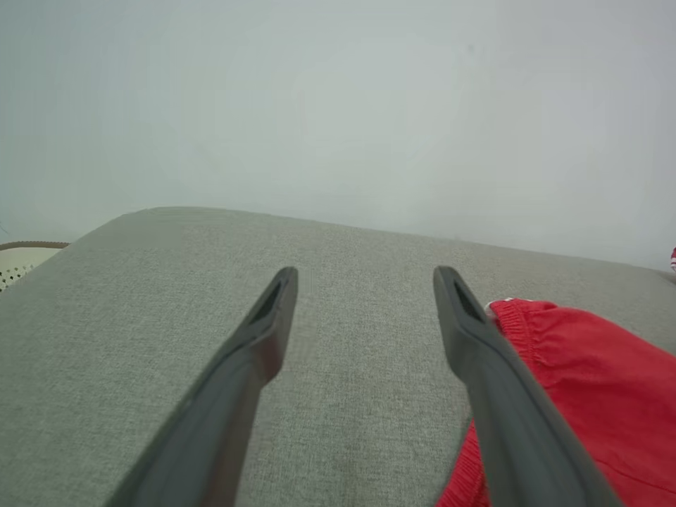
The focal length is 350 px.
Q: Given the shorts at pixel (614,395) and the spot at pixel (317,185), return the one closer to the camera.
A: shorts at pixel (614,395)
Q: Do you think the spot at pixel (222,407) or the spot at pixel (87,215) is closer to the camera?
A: spot at pixel (222,407)
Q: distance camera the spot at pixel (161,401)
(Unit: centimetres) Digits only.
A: 20.9
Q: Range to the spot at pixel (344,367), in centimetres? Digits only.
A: 23.5
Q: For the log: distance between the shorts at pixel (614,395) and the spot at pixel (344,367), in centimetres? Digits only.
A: 17.3
